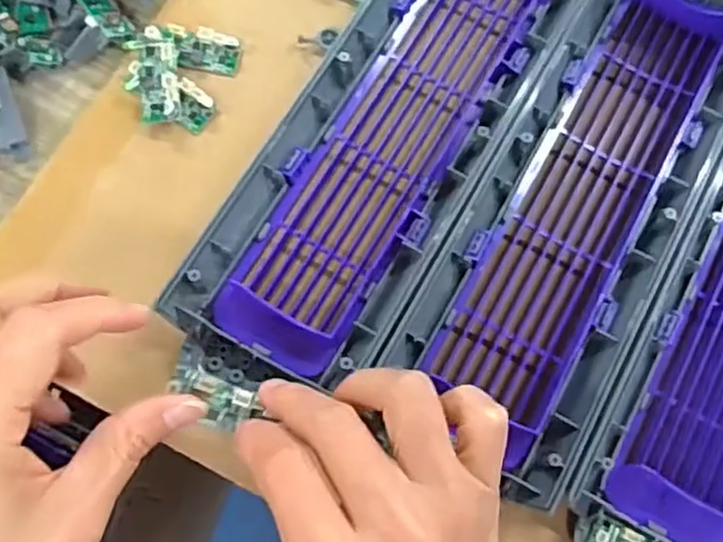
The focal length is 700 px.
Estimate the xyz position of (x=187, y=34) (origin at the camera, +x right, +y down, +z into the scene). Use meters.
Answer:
(-0.082, -0.111, 0.342)

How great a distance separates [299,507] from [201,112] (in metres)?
0.198

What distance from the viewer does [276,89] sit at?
0.342 meters

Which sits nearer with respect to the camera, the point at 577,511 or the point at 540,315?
the point at 577,511

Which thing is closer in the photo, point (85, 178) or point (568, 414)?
point (568, 414)

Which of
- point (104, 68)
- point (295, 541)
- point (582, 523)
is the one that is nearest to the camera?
point (295, 541)

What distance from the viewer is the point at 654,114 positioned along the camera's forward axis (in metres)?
0.338

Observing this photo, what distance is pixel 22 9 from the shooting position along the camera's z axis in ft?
1.120

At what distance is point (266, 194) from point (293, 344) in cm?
6.6

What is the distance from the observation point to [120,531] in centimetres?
56.0

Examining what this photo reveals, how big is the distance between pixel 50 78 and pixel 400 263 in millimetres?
193

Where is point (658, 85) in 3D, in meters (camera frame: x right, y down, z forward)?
(0.142, -0.088, 0.339)

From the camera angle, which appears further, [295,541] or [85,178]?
[85,178]

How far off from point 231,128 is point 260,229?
0.060 m

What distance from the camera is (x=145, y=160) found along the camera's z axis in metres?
0.325

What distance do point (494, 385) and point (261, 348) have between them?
0.322 ft

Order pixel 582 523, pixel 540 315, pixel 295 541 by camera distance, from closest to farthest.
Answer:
1. pixel 295 541
2. pixel 582 523
3. pixel 540 315

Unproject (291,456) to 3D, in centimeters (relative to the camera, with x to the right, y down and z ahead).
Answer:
(-2.2, 5.8, 21.6)

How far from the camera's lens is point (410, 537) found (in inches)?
7.79

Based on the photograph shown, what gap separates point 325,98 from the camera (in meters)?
0.318

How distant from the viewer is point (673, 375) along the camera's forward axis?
0.298 metres

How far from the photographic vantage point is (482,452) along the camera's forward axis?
22.2 centimetres

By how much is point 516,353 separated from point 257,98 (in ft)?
0.555
